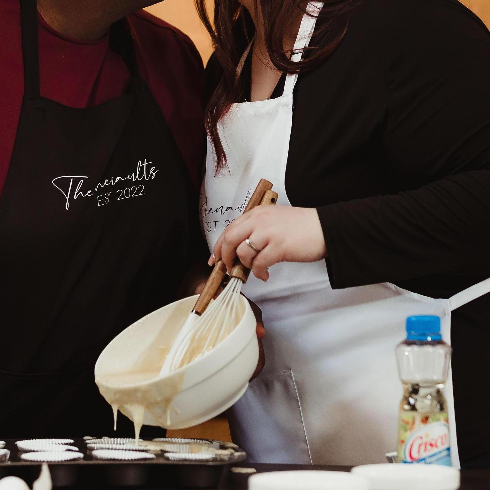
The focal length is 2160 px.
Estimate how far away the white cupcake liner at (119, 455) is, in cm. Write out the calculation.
Edges: (91, 454), (155, 456)
True span: about 7.4 cm
Apparent span = sqrt((155 - 91)^2 + (456 - 454)^2) = 64 px
Distance from the camera = focal length * true span / apparent span = 2160 * 7.4 / 64 = 249.8 cm
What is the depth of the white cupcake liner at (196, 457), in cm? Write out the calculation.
Edges: (163, 456), (221, 457)
True span: about 6.6 cm
Apparent span = sqrt((221 - 163)^2 + (457 - 456)^2) = 58 px
Distance from the camera = focal length * true span / apparent span = 2160 * 6.6 / 58 = 245.8 cm
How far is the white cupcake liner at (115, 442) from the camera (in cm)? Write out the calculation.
Edges: (85, 442), (145, 443)
True span: about 7.1 cm
Apparent span = sqrt((145 - 85)^2 + (443 - 442)^2) = 60 px
Distance from the camera = focal length * true span / apparent span = 2160 * 7.1 / 60 = 255.6 cm
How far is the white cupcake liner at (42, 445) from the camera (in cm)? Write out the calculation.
Edges: (16, 444), (73, 444)
True span: about 6.8 cm
Apparent span = 73 - 16 = 57 px
Distance from the camera = focal length * true span / apparent span = 2160 * 6.8 / 57 = 257.7 cm
